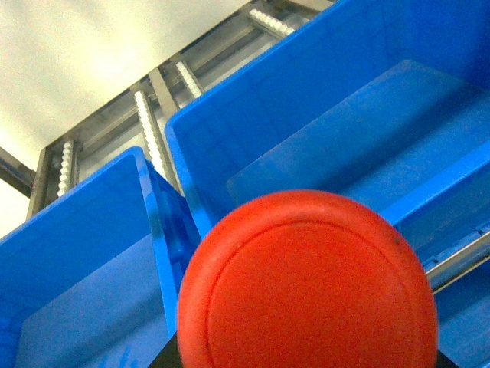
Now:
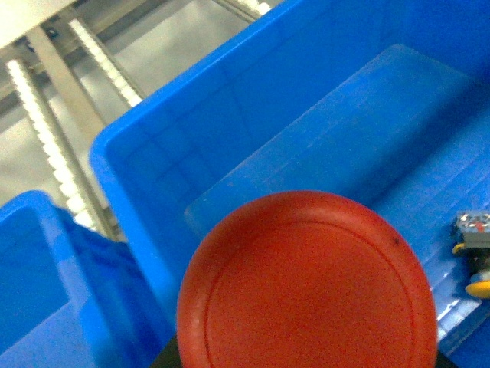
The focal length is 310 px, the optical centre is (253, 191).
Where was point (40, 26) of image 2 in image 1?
[158, 68]
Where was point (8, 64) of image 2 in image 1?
[135, 94]
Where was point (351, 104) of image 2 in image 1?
[360, 106]
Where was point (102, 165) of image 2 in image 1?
[170, 132]
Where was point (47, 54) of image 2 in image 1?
[160, 87]
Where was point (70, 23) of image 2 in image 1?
[177, 64]
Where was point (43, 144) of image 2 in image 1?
[148, 143]
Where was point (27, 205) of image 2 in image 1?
[131, 153]
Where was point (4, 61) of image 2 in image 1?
[133, 92]
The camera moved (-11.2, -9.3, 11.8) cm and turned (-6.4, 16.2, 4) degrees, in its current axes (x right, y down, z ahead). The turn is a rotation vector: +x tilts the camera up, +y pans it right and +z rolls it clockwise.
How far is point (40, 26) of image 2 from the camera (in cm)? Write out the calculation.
Match in image 1: (158, 68)
Lens distortion: small
Corrected for the turn = (158, 68) rotated by (6.4, -16.2, -4) degrees = (28, 15)
Parallax in x = 28 − 40 = -12 px
Pixels from centre = 28 − 253 = -225 px
Depth = (focal length × move right − pixels from centre × move ahead) ÷ parallax = (310 × (-11.2) − (-225) × 11.8) ÷ (-12) = (-3472 − (-2655)) ÷ (-12) = -817 ÷ (-12) = 68.1 cm
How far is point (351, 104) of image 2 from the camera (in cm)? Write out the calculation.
Match in image 1: (360, 106)
Lens distortion: small
Corrected for the turn = (360, 106) rotated by (6.4, -16.2, -4) degrees = (263, 69)
Parallax in x = 263 − 351 = -88 px
Pixels from centre = 263 − 253 = 10 px
Depth = (focal length × move right − pixels from centre × move ahead) ÷ parallax = (310 × (-11.2) − 10 × 11.8) ÷ (-88) = (-3472 − 118) ÷ (-88) = -3590 ÷ (-88) = 40.8 cm
